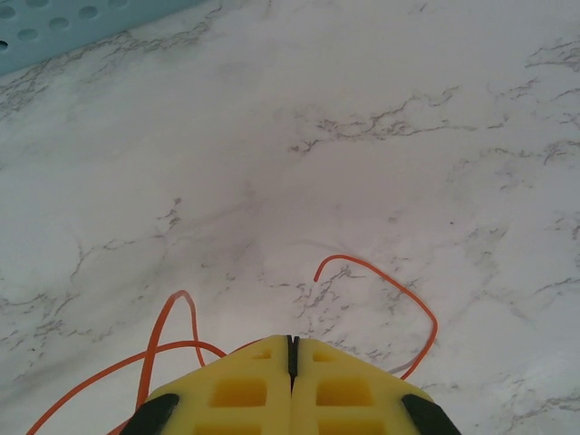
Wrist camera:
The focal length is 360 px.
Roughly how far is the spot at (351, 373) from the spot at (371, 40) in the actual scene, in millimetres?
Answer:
183 millimetres
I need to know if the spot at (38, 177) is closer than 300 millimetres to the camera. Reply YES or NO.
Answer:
YES
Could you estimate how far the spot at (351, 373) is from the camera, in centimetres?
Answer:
7.2 centimetres
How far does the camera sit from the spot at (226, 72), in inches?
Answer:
7.6 inches
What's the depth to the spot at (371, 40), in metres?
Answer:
0.197 metres
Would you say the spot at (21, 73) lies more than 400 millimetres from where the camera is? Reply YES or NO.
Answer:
NO
